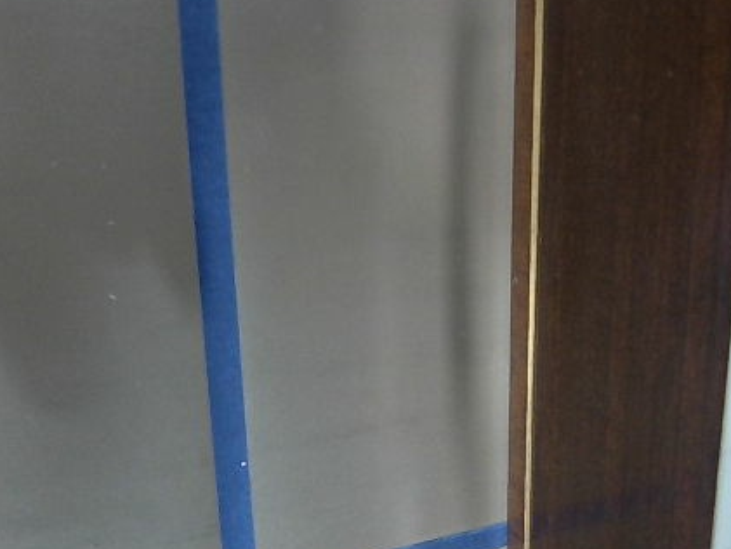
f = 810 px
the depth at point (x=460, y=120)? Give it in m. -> 0.250 m or so.
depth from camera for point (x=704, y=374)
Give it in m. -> 0.181 m, roughly.
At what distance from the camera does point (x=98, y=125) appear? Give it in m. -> Roughly 0.214 m from the viewpoint.
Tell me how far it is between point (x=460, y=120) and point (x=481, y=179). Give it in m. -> My estimate is 0.020 m.
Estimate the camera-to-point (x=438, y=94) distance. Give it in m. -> Estimated at 0.245 m.
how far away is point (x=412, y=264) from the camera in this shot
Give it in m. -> The camera is 0.252 m from point (x=412, y=264).
